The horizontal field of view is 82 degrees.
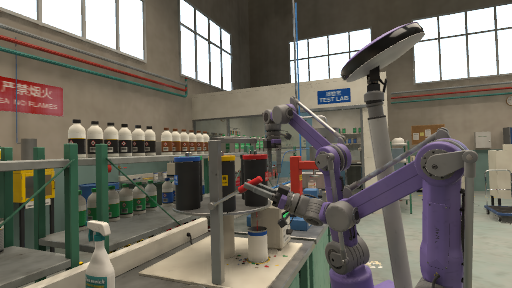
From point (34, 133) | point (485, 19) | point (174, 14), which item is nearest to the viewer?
point (34, 133)

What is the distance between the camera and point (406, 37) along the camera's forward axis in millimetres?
775

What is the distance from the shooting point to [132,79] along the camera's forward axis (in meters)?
5.950

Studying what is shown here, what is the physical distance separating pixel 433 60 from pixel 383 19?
2.049 m

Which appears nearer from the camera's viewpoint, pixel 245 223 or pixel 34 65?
pixel 245 223

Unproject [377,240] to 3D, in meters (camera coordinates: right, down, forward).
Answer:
(1.766, 1.403, 4.304)

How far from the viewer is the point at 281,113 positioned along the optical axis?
47.23 inches

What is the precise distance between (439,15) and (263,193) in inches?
414.89

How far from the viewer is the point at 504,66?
27.506 feet

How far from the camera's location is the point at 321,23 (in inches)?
409.53

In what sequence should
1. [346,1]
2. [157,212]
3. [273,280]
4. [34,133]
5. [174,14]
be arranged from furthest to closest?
[346,1] > [174,14] > [34,133] > [157,212] > [273,280]

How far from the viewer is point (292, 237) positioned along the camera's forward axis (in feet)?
5.516

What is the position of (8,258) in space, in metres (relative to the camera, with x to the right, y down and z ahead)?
(-0.942, 0.436, 1.127)

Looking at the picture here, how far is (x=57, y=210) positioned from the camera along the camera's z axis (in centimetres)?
448.2

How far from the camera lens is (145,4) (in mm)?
6287

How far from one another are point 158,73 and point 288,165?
3.592 metres

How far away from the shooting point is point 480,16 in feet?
28.260

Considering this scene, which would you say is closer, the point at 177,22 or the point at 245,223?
the point at 245,223

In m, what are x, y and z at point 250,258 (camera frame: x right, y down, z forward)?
(-0.024, 0.492, 1.272)

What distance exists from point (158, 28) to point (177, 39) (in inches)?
26.84

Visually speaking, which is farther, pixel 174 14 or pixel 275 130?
pixel 174 14

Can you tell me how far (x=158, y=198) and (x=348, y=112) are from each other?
22.058 ft

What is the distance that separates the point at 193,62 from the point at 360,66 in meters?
7.639
